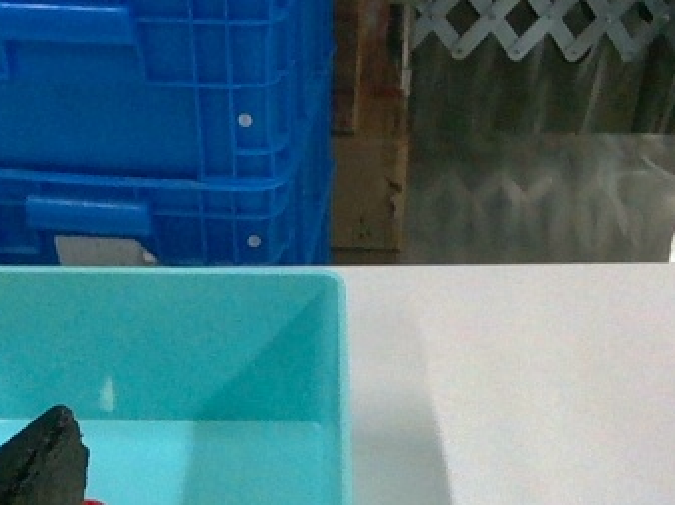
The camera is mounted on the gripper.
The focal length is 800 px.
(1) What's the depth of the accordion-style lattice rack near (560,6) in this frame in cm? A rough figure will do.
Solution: 148
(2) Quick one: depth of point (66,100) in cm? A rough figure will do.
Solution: 62
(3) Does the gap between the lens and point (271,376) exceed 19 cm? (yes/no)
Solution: Yes
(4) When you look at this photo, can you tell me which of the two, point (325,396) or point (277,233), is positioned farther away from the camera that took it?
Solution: point (277,233)
